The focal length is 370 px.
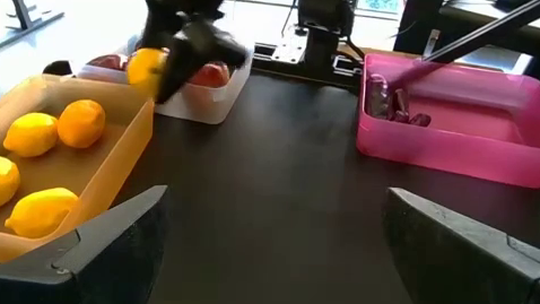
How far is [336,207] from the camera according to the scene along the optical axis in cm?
44.6

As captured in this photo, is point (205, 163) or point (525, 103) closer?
point (205, 163)

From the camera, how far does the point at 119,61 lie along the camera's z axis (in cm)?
54.3

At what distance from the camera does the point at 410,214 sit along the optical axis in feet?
0.315

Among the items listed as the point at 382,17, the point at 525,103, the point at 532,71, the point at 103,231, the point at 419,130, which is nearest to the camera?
the point at 103,231

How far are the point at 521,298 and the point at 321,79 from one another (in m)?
0.627

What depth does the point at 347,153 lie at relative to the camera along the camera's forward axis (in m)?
0.525

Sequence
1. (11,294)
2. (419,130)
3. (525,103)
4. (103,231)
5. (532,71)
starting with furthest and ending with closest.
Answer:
(532,71), (525,103), (419,130), (103,231), (11,294)

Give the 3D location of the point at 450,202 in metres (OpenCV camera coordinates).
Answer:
(0.220, 0.062, 0.469)

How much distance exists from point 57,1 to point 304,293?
12.618 feet

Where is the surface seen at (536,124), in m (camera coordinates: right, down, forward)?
(0.379, -0.039, 0.552)

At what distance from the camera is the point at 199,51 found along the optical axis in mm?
341

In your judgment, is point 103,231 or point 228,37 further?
point 228,37

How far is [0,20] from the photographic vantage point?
291.8 centimetres

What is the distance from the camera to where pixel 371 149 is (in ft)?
1.666

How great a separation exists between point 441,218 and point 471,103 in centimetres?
62.5

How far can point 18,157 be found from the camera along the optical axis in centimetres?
45.3

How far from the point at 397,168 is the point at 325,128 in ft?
0.390

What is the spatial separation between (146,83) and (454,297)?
36.7 cm

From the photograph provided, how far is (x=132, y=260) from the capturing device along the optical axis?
0.264 feet

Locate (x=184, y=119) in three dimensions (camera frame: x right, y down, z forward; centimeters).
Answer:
(-13.1, -5.0, 55.0)

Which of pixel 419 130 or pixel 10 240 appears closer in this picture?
pixel 10 240

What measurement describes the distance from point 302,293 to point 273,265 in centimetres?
4.0
